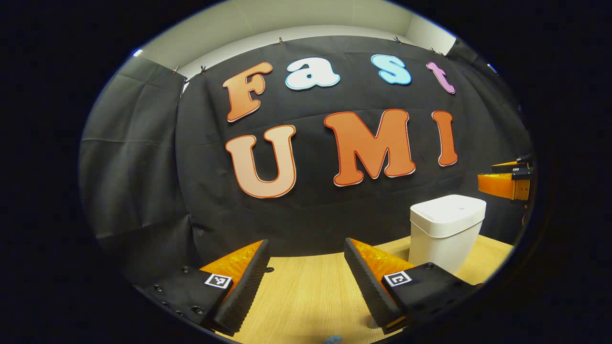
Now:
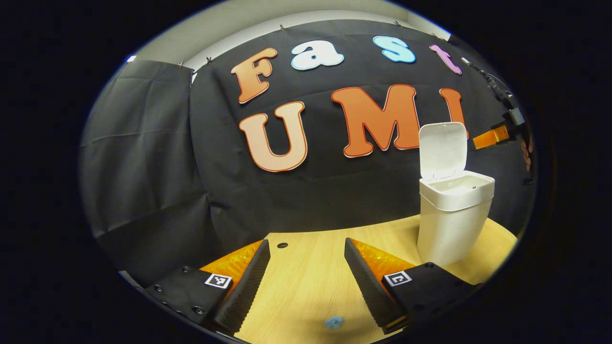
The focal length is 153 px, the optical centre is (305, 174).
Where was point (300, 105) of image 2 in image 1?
[291, 129]
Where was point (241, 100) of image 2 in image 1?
[229, 118]
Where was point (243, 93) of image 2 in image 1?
[233, 111]
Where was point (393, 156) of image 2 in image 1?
[383, 184]
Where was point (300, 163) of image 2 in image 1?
[288, 191]
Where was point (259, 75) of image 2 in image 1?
[251, 92]
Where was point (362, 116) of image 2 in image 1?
[354, 144]
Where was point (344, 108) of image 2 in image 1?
[336, 134]
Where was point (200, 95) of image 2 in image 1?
[188, 107]
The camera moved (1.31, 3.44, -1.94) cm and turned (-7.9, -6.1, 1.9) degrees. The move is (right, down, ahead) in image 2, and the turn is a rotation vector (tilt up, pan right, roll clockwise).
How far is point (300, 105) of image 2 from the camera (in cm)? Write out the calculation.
In image 1: (291, 129)
Lens distortion: too large to triangulate
Depth by eye ~ 45.3 cm
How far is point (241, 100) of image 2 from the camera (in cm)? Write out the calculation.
In image 1: (229, 118)
Lens distortion: too large to triangulate
Depth by eye ~ 48.0 cm
